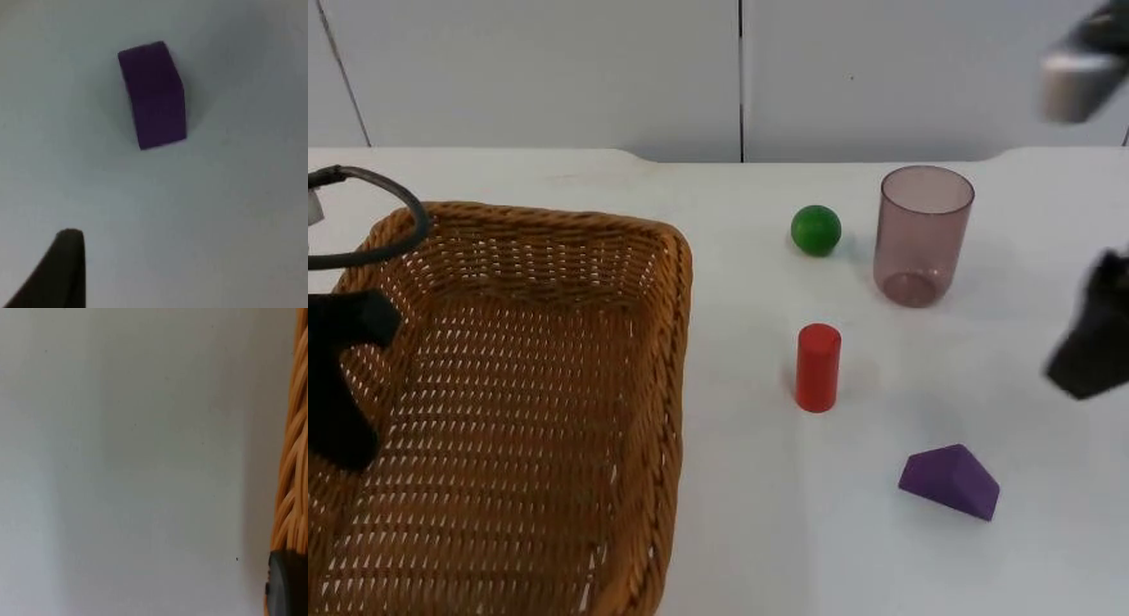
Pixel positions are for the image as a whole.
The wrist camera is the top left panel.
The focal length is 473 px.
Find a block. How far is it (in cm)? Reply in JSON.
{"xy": [152, 93], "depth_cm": 25.0}
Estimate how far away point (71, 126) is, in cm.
28.5
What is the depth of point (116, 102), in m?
0.28
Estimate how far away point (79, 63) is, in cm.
28.5
